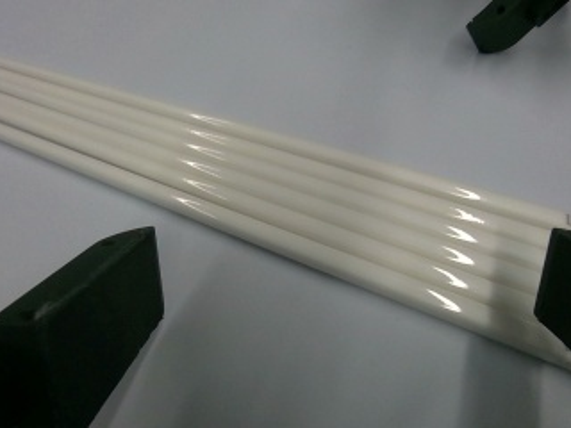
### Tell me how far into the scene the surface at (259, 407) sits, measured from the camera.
94 millimeters.

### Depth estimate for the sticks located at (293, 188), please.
118 millimeters.

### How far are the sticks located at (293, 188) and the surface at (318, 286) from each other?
31 millimeters.

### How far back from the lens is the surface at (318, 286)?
108 millimeters.

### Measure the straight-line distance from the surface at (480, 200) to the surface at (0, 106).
163 millimeters.

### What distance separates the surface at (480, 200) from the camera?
113 millimeters.

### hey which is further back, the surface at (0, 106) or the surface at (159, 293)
The surface at (0, 106).

